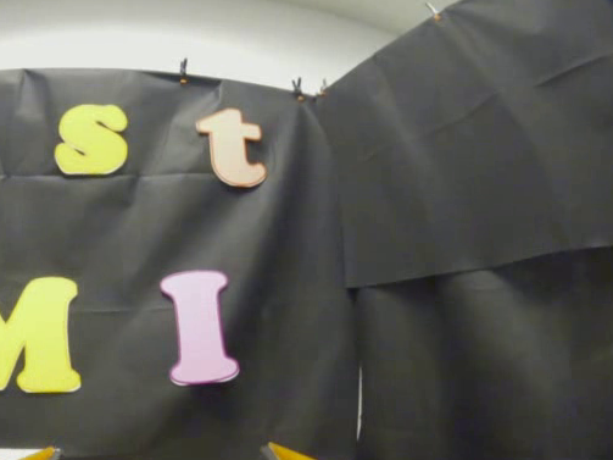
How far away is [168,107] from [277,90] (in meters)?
0.425

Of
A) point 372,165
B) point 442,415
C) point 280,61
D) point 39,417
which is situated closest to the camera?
point 39,417

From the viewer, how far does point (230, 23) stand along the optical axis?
1461 millimetres

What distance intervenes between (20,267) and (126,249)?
0.276 metres

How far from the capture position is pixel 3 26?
107.1cm

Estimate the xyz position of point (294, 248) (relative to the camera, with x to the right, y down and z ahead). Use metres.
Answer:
(-0.036, 0.060, 1.153)

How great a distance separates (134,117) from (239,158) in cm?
34.1

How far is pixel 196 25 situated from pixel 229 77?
35.9 centimetres

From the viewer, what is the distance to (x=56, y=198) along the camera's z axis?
840 mm

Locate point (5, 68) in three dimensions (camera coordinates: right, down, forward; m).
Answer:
(-0.825, -0.636, 0.855)

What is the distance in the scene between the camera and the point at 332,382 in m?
1.068

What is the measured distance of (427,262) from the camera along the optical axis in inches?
37.64

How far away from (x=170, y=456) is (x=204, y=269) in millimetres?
567

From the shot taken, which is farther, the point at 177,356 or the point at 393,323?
the point at 393,323

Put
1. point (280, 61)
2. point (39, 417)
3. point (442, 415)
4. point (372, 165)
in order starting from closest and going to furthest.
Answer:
point (39, 417) < point (442, 415) < point (372, 165) < point (280, 61)

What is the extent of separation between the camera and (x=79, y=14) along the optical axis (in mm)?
1255

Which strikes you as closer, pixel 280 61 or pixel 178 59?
pixel 178 59

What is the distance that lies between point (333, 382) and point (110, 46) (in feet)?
4.607

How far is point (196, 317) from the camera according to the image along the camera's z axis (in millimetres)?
925

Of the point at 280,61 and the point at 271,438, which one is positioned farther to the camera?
the point at 280,61

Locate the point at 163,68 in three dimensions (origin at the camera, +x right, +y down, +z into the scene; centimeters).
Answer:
(-41.4, -63.7, 117.0)

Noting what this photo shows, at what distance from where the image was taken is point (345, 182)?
1.253 metres

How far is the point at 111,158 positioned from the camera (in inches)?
37.96
